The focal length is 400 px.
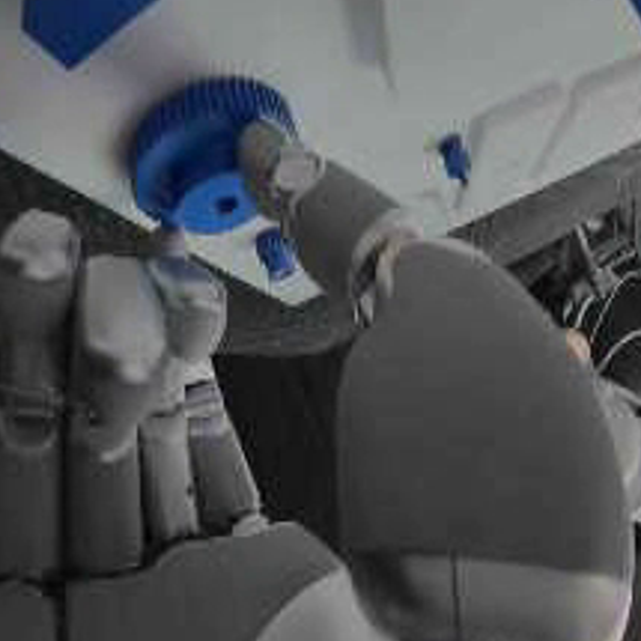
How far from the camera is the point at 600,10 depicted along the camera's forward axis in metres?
0.128

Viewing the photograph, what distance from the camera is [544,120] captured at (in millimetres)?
193

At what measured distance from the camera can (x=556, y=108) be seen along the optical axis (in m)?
0.186

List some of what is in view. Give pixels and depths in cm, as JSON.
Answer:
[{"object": "round blue toothed gear", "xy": [210, 153], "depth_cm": 11.3}]

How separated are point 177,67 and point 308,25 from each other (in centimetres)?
3.9

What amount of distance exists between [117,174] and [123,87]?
37 mm

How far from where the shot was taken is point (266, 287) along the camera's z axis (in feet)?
1.006

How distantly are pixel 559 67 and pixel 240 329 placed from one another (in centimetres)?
32.9

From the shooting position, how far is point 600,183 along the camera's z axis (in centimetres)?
41.0

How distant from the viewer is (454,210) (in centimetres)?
29.6

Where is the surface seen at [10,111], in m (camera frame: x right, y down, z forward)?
(-0.085, -0.046, 0.083)

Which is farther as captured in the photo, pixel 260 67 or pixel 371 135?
pixel 371 135

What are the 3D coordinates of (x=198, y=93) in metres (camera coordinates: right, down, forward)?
(-0.035, -0.053, 0.105)

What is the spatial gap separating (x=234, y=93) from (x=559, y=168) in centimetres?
29.2

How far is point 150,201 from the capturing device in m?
0.120

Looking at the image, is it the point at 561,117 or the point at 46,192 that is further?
the point at 561,117

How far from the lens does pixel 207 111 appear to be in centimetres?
10.5

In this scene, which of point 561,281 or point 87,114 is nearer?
point 87,114
